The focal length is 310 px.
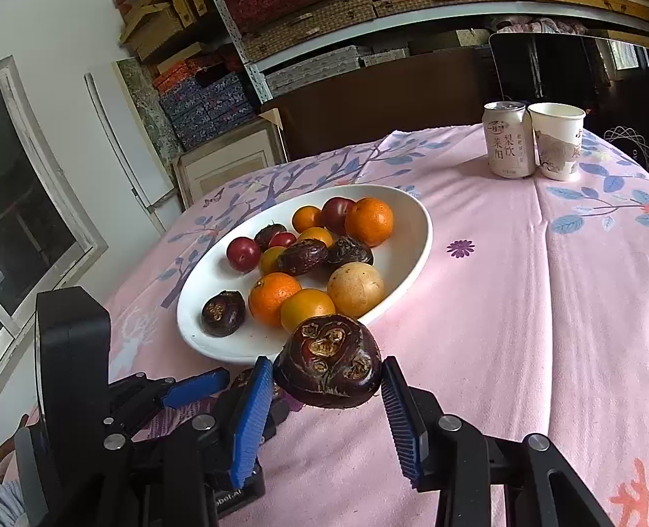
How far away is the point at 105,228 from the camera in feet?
3.734

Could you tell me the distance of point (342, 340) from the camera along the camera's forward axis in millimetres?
119

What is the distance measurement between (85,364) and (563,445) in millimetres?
215

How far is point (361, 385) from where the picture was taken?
0.360 ft

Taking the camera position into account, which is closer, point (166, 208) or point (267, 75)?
point (267, 75)

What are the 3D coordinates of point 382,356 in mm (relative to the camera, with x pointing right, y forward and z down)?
(39, 201, 63)

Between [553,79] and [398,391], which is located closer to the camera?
[398,391]

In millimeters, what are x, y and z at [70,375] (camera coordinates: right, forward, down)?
(-86, 73, 35)

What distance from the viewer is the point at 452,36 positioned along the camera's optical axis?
2.675ft

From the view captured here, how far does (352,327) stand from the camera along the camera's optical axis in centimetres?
12.3

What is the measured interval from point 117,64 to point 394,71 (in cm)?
133.8

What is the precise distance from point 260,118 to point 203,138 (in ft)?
1.495

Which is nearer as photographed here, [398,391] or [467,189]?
[398,391]

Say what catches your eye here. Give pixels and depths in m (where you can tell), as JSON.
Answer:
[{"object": "drink can", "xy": [509, 139], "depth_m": 0.289}, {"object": "paper cup", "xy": [557, 141], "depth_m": 0.249}, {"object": "plate", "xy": [409, 256]}]

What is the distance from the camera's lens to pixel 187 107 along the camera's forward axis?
1.328m

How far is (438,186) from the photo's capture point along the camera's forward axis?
1.166ft

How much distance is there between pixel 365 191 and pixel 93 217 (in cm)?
130.8

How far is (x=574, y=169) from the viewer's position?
10.33 inches
